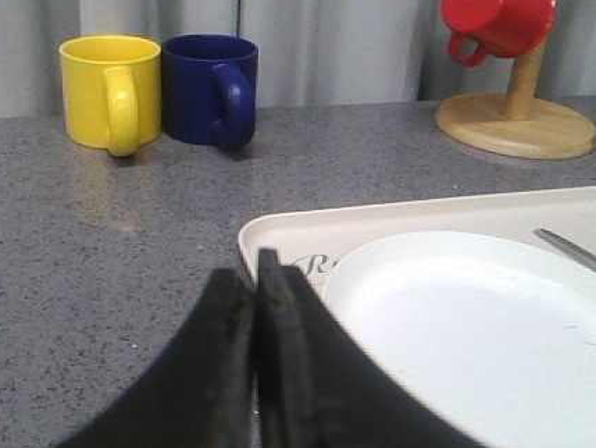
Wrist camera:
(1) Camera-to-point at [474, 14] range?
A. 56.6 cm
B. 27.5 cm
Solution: A
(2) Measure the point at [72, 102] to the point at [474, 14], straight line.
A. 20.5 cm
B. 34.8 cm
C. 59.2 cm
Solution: B
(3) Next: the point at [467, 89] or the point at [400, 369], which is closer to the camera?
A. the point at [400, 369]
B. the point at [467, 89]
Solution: A
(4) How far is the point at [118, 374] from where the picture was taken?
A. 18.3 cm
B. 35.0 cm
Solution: B
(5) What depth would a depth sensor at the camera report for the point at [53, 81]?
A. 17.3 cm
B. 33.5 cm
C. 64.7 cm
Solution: C
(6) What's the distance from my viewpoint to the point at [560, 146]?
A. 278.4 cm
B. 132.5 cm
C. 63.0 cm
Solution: C
